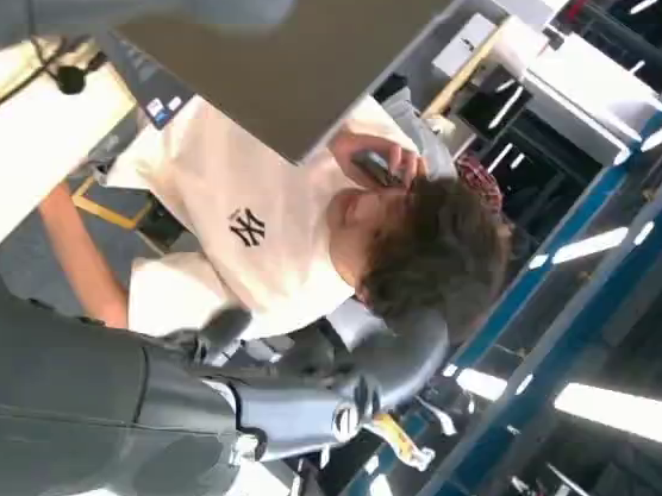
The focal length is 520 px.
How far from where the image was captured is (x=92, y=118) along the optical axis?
0.518 metres

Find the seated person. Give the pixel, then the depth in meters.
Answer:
(279, 234), 0.870 meters

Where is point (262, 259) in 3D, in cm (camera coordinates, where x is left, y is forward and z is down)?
(11.7, 87.6, 2.0)

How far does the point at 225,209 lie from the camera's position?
88.7 centimetres

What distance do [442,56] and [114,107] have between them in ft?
9.249

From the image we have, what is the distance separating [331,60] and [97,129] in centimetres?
32.8

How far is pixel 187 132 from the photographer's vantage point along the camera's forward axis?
0.904 meters

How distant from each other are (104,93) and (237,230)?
0.404 m

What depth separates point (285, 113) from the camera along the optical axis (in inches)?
12.39

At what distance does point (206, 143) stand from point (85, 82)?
45.4cm

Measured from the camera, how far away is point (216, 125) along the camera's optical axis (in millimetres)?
892

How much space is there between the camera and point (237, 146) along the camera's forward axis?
2.906 feet

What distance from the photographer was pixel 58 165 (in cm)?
52.2

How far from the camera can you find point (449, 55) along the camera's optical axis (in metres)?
3.023

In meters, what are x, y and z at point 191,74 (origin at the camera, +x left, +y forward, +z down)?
(0.093, 0.335, -0.116)
